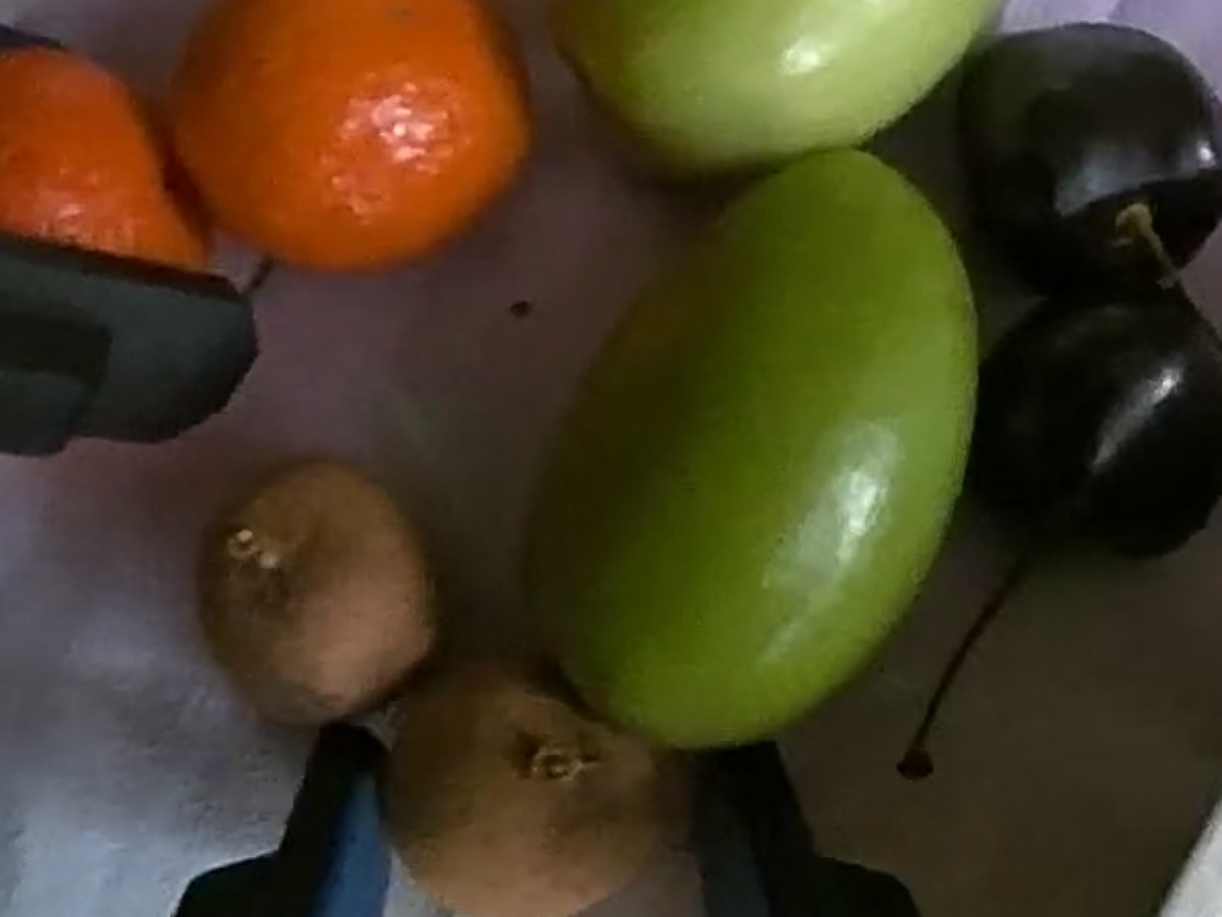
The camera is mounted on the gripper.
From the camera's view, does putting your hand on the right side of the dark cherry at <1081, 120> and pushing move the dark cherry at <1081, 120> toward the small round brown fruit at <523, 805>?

Yes.

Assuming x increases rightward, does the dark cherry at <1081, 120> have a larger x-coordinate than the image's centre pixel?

Yes.

